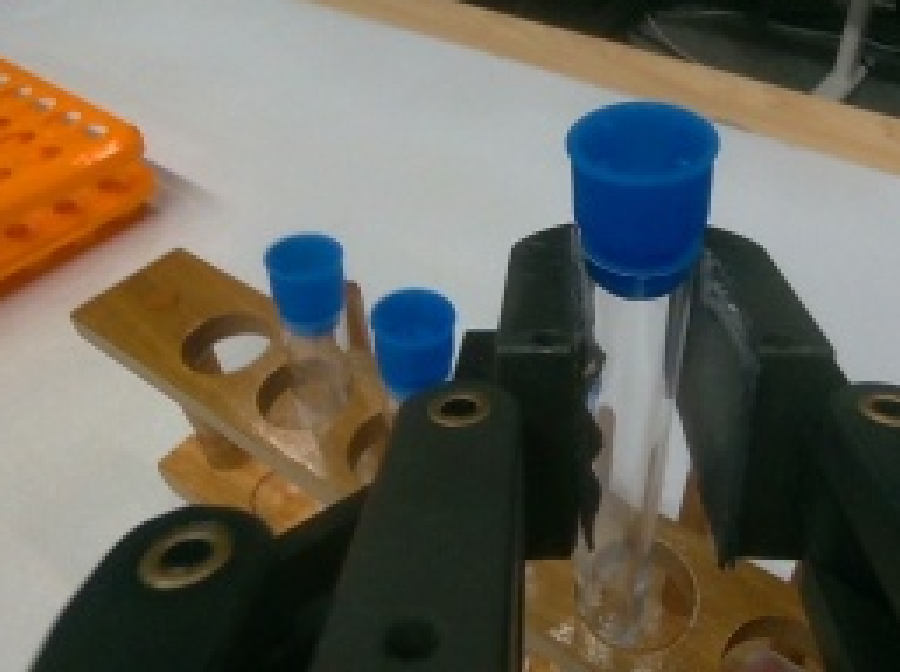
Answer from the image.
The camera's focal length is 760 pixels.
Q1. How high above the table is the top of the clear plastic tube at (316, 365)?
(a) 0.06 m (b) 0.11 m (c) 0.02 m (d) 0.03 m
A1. b

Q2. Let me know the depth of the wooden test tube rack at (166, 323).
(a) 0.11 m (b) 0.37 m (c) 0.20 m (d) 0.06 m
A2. c

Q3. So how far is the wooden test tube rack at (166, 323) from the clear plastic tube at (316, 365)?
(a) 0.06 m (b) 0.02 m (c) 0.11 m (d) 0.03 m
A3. a

